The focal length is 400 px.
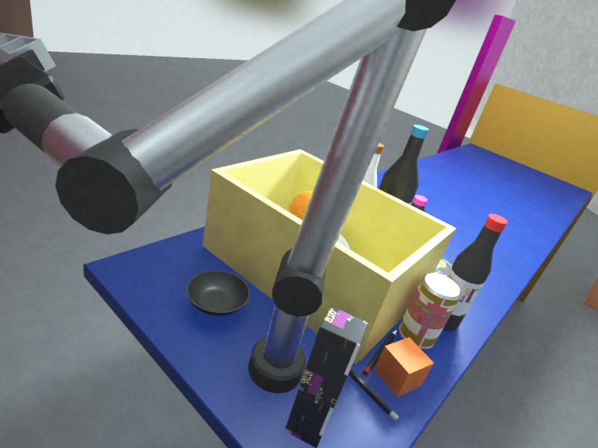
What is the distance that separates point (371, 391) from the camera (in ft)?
1.940

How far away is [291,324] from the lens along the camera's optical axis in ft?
1.693

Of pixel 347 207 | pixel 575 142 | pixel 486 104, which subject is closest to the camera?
pixel 347 207

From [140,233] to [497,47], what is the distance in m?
1.759

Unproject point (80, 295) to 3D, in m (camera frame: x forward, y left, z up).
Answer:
(1.462, 0.794, -0.260)

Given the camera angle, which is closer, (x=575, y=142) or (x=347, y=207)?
(x=347, y=207)

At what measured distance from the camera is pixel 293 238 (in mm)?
651

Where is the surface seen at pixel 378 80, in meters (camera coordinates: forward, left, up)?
(0.361, -0.071, 0.128)

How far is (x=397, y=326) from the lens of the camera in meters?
0.739

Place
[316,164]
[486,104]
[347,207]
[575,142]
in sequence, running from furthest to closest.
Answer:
[486,104]
[575,142]
[316,164]
[347,207]

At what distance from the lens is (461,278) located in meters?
0.706

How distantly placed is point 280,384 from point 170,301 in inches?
9.37

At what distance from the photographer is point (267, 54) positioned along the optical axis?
1.013 feet

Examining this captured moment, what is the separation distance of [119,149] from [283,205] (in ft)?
2.218

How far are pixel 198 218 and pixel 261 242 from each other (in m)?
1.437

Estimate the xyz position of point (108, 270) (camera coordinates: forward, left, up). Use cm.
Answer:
(69.6, 32.8, -8.1)

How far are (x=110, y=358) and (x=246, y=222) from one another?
2.839 feet

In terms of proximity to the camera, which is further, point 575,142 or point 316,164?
point 575,142

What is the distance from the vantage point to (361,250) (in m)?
0.877

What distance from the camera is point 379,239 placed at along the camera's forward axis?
841 mm

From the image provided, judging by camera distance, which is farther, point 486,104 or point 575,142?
point 486,104

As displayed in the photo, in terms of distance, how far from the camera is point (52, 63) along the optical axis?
421 millimetres

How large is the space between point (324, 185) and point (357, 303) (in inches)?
9.83
